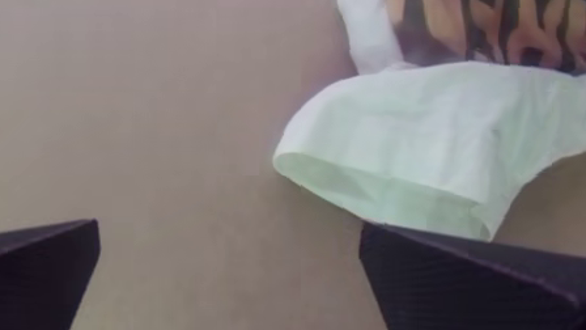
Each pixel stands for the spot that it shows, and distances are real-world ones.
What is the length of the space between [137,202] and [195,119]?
2.34 inches

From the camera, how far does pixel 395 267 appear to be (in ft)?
0.32

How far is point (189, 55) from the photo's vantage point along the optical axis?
0.27m

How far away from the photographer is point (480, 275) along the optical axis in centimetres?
6.8

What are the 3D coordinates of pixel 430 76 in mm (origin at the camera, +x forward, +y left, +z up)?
(211, -68, 41)

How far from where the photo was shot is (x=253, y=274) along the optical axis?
238 mm

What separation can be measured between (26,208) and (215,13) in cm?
17.5

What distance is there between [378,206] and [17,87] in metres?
0.23

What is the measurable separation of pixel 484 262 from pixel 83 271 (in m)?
0.08

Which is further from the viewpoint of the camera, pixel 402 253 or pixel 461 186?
pixel 461 186

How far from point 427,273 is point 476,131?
13.2 centimetres

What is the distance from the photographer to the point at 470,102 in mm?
203

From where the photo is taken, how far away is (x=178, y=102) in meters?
0.26

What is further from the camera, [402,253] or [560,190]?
[560,190]

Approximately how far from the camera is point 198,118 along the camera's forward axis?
0.26m

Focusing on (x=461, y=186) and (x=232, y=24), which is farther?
(x=232, y=24)

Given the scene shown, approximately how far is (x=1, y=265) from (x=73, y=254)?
0.093 feet

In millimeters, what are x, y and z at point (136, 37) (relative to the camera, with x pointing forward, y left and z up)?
(275, 102, 83)

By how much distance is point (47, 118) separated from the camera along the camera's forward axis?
250 mm

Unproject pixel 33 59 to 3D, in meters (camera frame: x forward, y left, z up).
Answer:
(0.261, 0.173, 0.069)

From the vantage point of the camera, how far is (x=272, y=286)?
23.7 cm

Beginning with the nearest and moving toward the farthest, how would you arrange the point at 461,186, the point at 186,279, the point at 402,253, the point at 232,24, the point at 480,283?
the point at 480,283, the point at 402,253, the point at 461,186, the point at 186,279, the point at 232,24

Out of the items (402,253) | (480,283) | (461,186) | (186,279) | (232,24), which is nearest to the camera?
(480,283)
